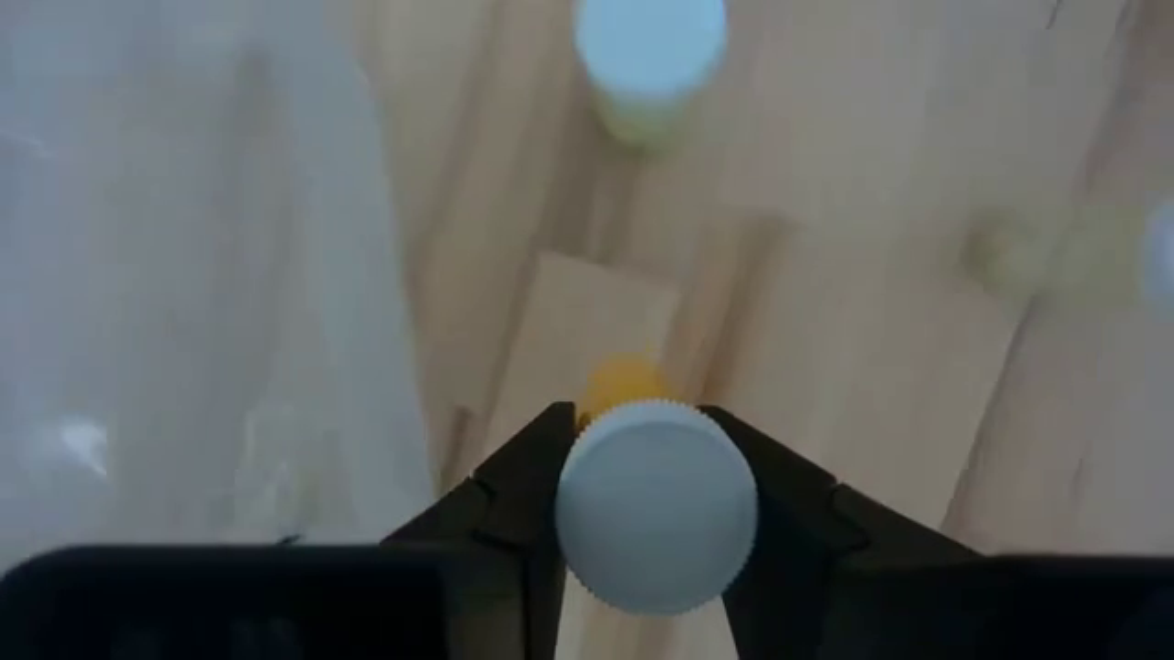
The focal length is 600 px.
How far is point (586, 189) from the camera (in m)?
0.166
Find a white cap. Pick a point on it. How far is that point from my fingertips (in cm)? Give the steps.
Where the fingertips would meet: pixel (646, 439), depth ≈ 11.0 cm
White cap: pixel (655, 508), depth ≈ 7.5 cm
Ahead = object depth - fingertip depth = 7.5 - 11.0 = -3.5 cm
Right of the fingertips ≈ -0.2 cm
Down from the fingertips ≈ 0.3 cm
Total distance = √(ahead² + right² + down²) = √((-3.5)² + (-0.2)² + 0.3²) = 3.5 cm
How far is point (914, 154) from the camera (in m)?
0.163
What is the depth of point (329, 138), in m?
0.165
